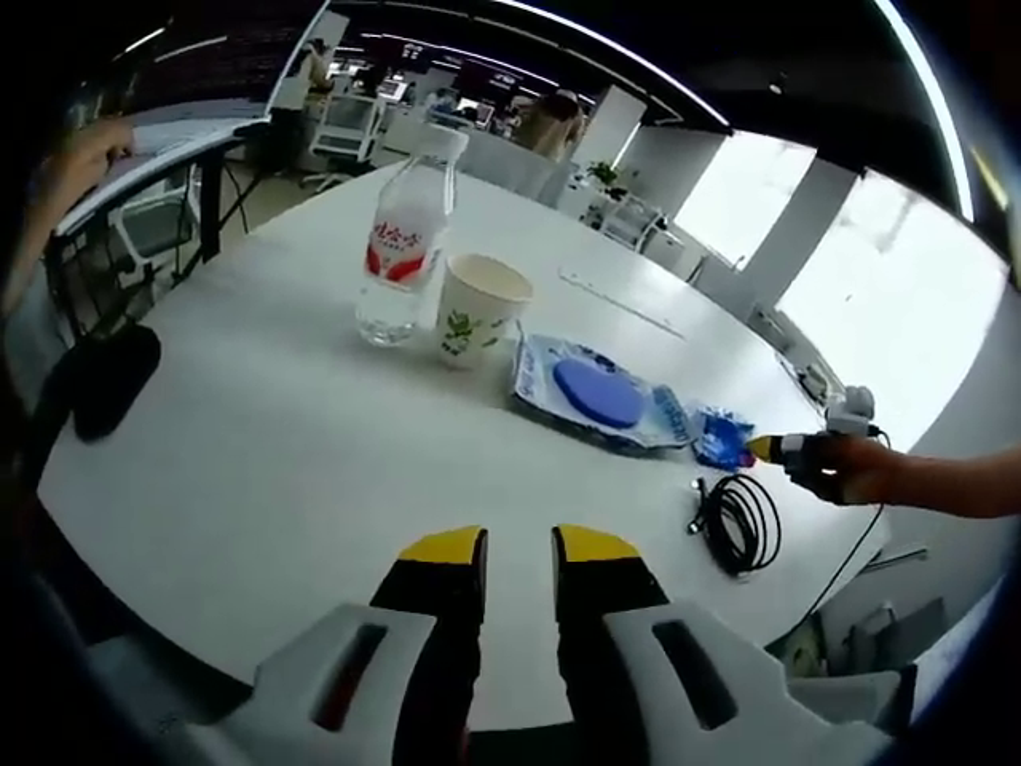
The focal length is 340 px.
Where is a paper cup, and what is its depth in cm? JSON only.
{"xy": [484, 296], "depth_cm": 23.1}
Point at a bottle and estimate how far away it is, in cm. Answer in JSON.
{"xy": [417, 198], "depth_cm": 18.7}
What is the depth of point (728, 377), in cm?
61.0
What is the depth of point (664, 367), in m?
0.479
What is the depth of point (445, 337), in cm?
26.2
